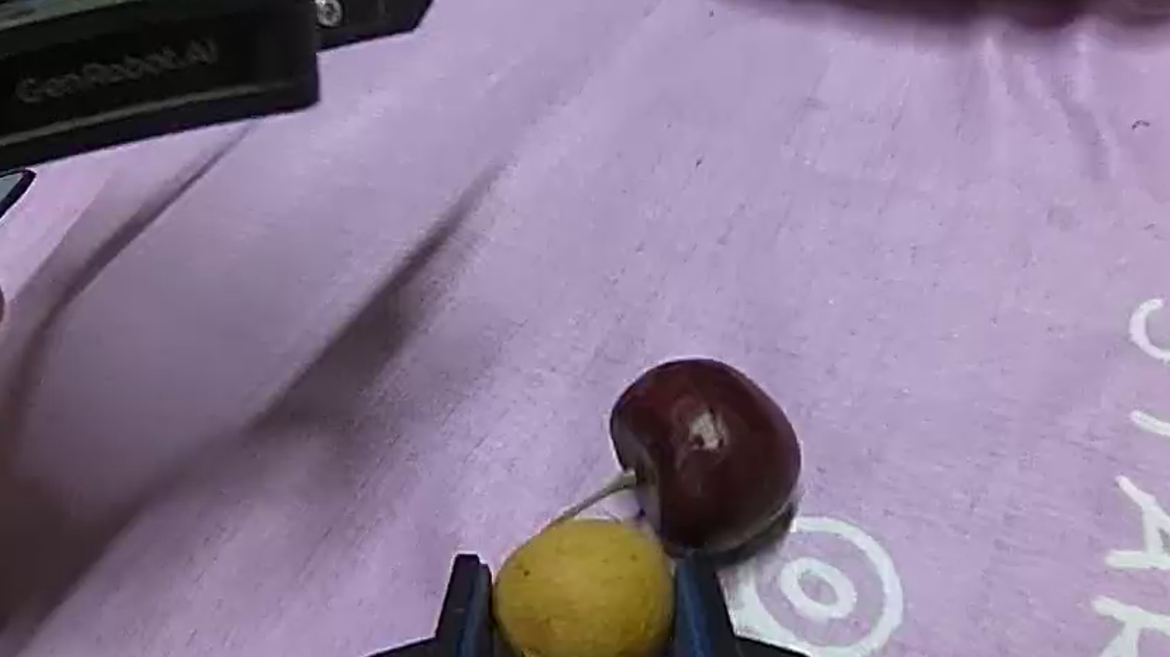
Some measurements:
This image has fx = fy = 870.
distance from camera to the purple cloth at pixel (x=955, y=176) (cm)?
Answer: 18.3 centimeters
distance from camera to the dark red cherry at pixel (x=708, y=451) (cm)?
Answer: 12.5 centimeters
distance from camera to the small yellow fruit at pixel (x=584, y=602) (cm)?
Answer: 11.5 centimeters
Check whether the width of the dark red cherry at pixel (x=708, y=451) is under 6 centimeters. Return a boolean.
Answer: true
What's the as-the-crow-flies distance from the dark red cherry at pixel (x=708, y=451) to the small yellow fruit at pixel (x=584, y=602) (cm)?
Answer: 2.8 centimeters
